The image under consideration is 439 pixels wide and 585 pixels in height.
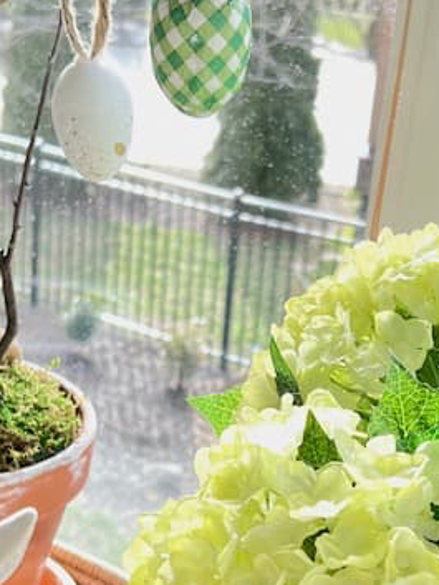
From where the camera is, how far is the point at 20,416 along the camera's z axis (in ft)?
3.18

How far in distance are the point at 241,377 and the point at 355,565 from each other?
86 cm

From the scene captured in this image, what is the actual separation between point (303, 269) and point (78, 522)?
0.44 m

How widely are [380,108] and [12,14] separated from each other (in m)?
0.44

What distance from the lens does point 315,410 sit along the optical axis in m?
0.47

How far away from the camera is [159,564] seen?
1.51ft

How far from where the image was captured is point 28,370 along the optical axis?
3.46ft

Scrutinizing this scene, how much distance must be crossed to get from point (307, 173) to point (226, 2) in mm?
350

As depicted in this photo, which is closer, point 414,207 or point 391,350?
point 391,350

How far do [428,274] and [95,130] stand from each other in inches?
18.0

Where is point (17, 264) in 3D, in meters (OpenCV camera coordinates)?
(-0.22, -0.03, 1.41)

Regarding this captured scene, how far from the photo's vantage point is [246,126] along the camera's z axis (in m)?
1.20

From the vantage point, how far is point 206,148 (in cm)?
123

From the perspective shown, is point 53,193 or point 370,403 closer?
point 370,403

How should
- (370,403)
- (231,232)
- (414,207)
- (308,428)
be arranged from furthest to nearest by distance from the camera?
(231,232), (414,207), (370,403), (308,428)

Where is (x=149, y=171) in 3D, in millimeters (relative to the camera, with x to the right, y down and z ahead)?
(-67, -115, 1281)

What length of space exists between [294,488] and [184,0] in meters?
0.47

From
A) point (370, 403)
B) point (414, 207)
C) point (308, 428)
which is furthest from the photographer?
point (414, 207)

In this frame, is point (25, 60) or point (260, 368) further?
point (25, 60)

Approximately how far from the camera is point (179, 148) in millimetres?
1254

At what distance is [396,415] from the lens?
485 millimetres

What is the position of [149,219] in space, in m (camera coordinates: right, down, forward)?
(-0.07, -0.07, 1.30)

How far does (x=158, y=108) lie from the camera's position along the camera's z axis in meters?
1.26
